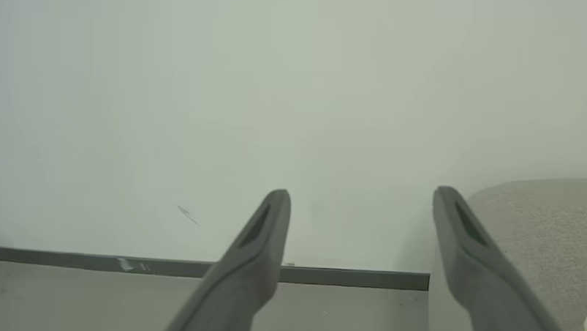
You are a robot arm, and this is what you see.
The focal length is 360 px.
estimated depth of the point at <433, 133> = 51.2 cm
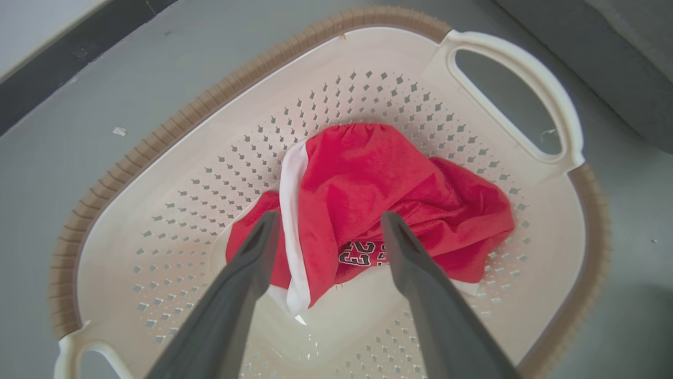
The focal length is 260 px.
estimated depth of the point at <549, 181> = 16.8 cm
